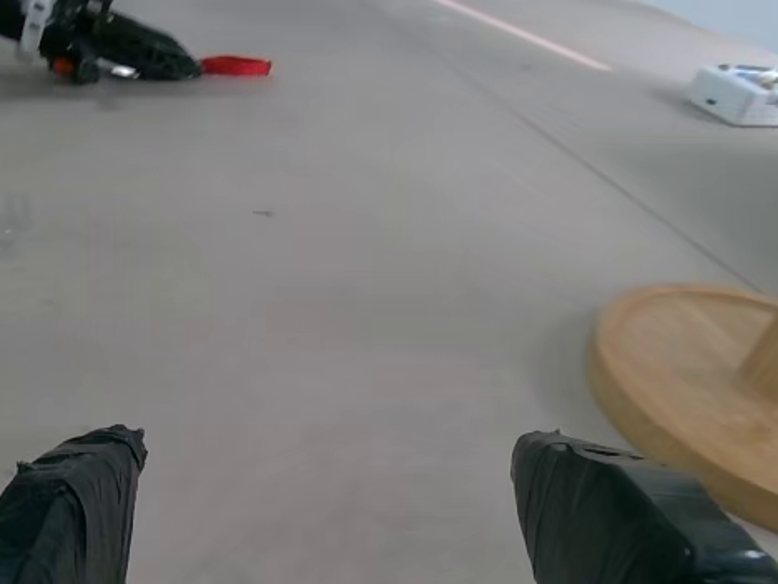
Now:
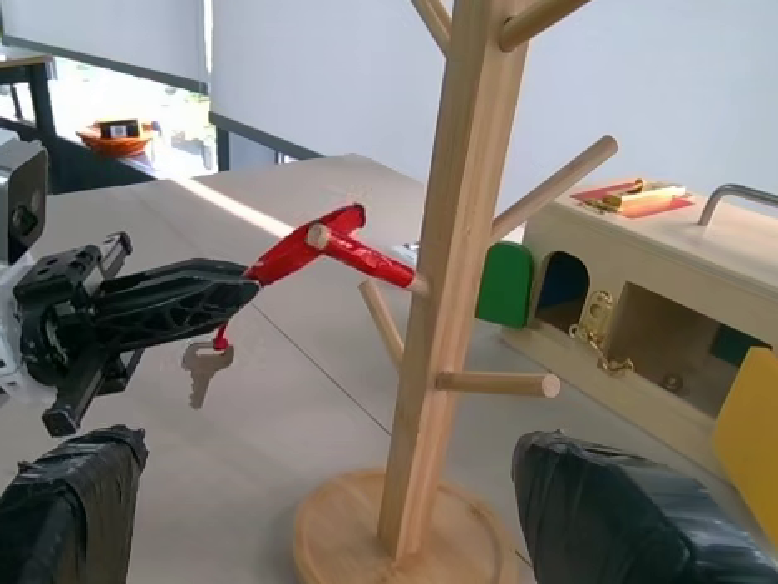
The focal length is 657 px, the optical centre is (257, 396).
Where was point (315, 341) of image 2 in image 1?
[597, 151]
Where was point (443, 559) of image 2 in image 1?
out of view
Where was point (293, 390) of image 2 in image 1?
[571, 191]
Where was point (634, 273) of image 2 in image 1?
out of view
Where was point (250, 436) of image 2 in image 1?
[511, 225]
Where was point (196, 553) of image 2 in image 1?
[431, 337]
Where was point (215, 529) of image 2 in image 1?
[460, 316]
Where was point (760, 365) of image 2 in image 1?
out of view
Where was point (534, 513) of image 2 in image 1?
on the gripper
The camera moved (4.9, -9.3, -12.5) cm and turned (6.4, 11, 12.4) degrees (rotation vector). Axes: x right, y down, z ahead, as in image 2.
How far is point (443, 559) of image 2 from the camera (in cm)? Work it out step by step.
Same point in image 1: out of view, so can't triangulate
Depth ≈ 35.1 cm
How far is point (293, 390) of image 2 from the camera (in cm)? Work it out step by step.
Same point in image 1: (571, 191)
Lens distortion: small
Corrected for the turn = (571, 191) rotated by (-6.4, -11, -12.4) degrees = (383, 235)
Shift in y = 235 - 390 = -155 px
Pixels from centre = 235 - 396 = -161 px
Depth = (focal length × move down - pixels from centre × move ahead) / shift = (657 × (-9.3) - (-161) × (-12.5)) / (-155) = (-6110.1 - 2012.5) / (-155) = -8122.6 / (-155) = 52.4 cm
